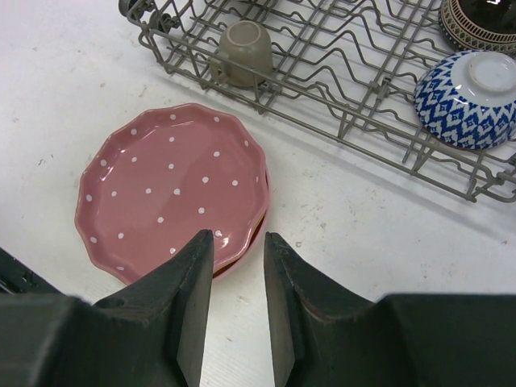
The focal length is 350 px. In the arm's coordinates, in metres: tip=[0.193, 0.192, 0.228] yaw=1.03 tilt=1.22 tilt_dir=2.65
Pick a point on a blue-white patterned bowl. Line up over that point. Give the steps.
Blue-white patterned bowl: at (473, 96)
Spot straight below the gripper: (266, 284)
Error right in the picture ≈ 0.216 m
Error up in the picture ≈ 0.177 m
Picture right, in the arm's axes = (cos(yaw), sin(yaw)) = (cos(1.03), sin(1.03)) = (0.515, 0.857)
Picture up, in the arm's axes = (-sin(yaw), cos(yaw)) = (-0.857, 0.515)
Move = error right * picture right + error up * picture up = 0.216 * (0.515, 0.857) + 0.177 * (-0.857, 0.515) = (-0.040, 0.276) m
New position = tip + move = (0.193, 0.192) + (-0.040, 0.276) = (0.153, 0.468) m
Distance to move = sqrt((-0.040)^2 + 0.276^2) = 0.279 m
Lined up already (within 0.02 m)? 0.279 >= 0.02, so no
